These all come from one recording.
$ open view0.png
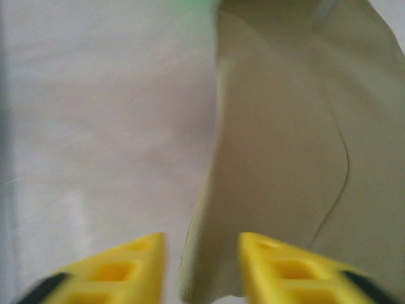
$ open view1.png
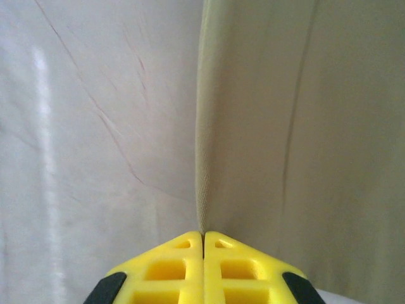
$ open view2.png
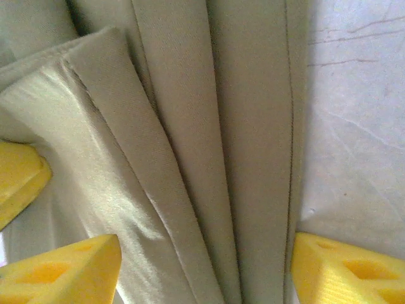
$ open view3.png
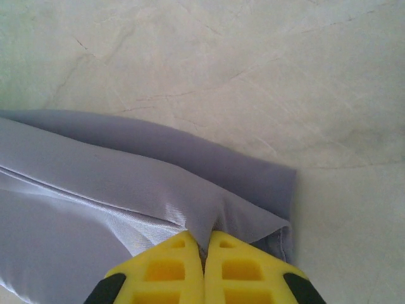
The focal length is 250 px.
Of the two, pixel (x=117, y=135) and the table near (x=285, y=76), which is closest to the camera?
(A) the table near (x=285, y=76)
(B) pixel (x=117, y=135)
A
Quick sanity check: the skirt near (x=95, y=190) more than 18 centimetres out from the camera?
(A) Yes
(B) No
B
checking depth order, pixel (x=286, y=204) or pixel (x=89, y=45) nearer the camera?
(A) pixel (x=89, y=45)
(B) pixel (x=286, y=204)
B
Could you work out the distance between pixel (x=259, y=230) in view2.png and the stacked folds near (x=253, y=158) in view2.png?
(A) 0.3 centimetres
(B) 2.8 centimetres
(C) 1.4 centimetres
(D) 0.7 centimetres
B
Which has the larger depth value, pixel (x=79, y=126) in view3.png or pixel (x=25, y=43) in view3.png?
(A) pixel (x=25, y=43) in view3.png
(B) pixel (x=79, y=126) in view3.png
A
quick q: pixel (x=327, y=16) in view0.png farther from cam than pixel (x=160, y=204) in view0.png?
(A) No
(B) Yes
B
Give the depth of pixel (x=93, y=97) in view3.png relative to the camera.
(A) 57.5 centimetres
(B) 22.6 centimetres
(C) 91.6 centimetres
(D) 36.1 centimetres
B
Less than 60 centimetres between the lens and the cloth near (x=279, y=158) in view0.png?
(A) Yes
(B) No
A
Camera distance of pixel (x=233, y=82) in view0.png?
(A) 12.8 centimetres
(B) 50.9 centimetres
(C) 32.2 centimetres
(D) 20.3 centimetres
C
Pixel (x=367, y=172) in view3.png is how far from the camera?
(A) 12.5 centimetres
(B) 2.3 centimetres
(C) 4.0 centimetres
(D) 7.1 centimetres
A
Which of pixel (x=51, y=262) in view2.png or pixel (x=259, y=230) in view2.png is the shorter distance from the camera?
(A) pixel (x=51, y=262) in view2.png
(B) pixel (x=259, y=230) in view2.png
A
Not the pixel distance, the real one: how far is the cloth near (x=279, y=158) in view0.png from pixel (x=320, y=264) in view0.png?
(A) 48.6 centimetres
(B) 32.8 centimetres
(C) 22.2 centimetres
C
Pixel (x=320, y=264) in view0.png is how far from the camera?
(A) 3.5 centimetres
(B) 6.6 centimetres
B
